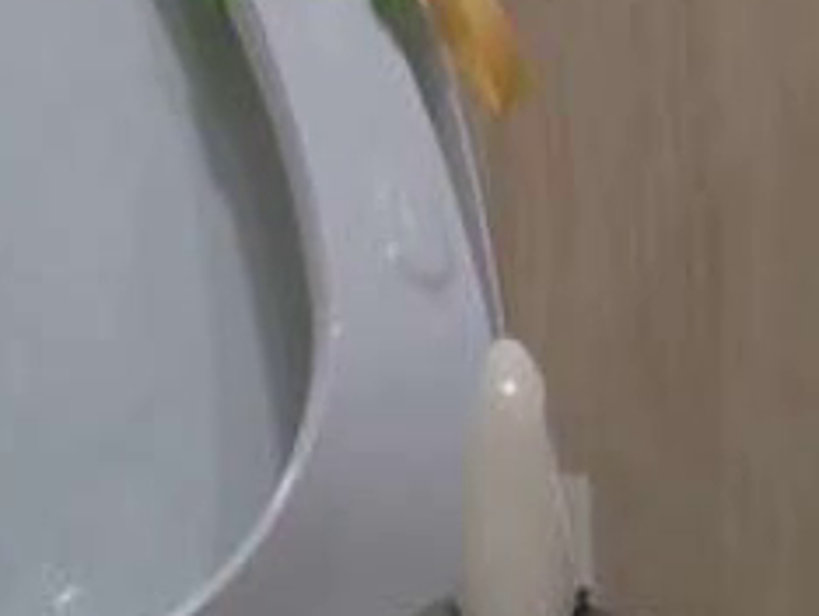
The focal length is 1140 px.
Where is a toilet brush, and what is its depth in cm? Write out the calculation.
Location: (512, 526)
Edges: (464, 561), (579, 564)
Size in pixels = sqrt((579 - 464)^2 + (564 - 561)^2) = 115 px
Actual size: about 2.1 cm
Distance = focal length * actual size / size in pixels = 1140 * 2.1 / 115 = 20.8 cm
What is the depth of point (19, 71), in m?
0.461
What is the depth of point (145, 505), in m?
0.438
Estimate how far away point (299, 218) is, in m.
0.458
